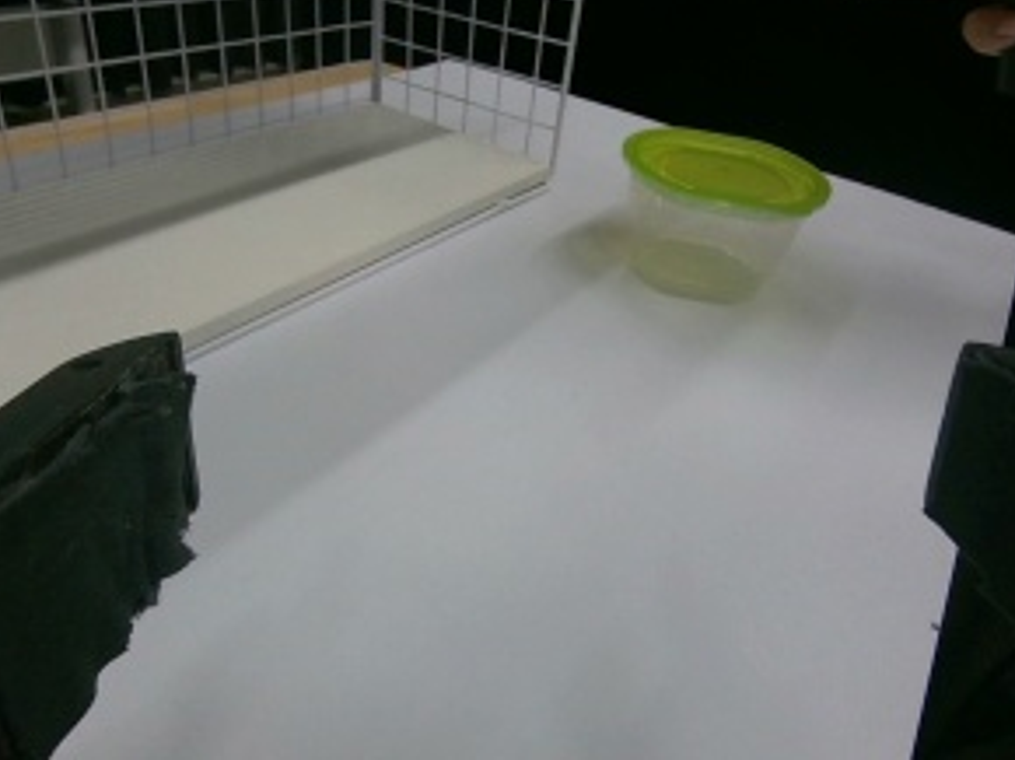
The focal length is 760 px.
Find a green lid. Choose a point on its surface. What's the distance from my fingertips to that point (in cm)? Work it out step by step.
Where the fingertips would meet: at (554, 390), depth ≈ 11.4 cm
Green lid: at (708, 169), depth ≈ 39.2 cm
Forward = object depth − fingertip depth = 39.2 − 11.4 = 27.8 cm
Right of the fingertips ≈ 10.3 cm
Down from the fingertips ≈ -9.6 cm
Total distance = √(forward² + right² + down²) = √(27.8² + 10.3² + (-9.6)²) = 31.2 cm
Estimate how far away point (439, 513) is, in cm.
25.0
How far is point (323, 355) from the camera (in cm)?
31.5
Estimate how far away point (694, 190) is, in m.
0.347
